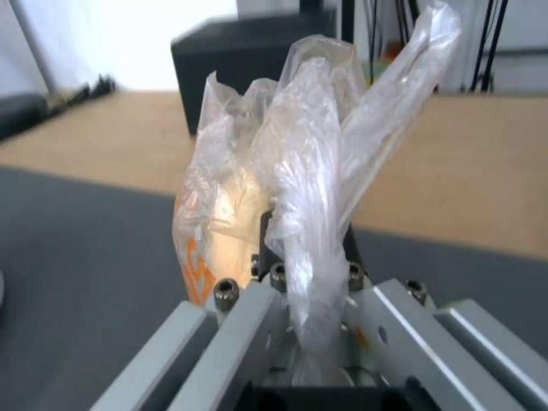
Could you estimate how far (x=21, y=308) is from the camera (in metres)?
0.187

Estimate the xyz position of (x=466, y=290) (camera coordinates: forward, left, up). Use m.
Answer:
(0.157, -0.108, -0.036)

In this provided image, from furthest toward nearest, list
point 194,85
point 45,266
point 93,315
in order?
point 194,85
point 45,266
point 93,315

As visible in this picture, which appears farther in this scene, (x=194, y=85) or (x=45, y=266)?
(x=194, y=85)

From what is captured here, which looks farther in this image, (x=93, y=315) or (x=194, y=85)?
(x=194, y=85)

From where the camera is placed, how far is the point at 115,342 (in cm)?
16.2

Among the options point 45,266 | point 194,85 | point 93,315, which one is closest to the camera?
point 93,315

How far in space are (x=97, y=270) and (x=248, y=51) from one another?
23.9 cm

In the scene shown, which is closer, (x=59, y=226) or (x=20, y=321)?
(x=20, y=321)

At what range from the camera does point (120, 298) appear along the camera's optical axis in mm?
181

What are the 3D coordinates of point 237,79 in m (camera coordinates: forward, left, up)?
(0.351, 0.049, 0.121)

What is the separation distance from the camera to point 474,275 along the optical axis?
0.162m

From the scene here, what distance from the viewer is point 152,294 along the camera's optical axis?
18.1 centimetres

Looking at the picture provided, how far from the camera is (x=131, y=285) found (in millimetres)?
187

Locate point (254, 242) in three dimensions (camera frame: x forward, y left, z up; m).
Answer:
(0.131, 0.010, -0.013)

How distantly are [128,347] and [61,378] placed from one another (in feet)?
0.118

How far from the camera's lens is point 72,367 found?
0.156 m

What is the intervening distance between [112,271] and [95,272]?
1.4cm

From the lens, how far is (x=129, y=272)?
196 millimetres

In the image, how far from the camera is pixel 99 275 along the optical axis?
0.197m

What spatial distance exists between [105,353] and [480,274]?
0.220 m

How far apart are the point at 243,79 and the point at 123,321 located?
0.254 m

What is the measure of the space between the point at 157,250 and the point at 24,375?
0.087 meters
